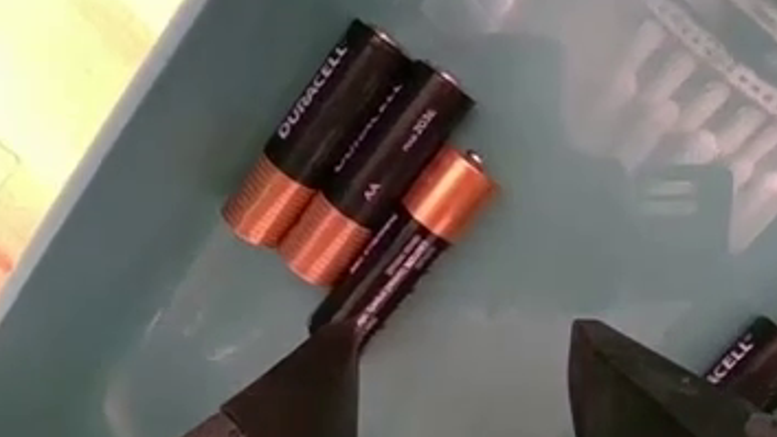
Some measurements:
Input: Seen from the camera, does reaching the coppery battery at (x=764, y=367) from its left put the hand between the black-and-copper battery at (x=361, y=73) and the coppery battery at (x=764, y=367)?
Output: yes
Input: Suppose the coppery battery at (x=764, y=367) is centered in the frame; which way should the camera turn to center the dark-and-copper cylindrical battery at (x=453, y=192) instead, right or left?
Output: left
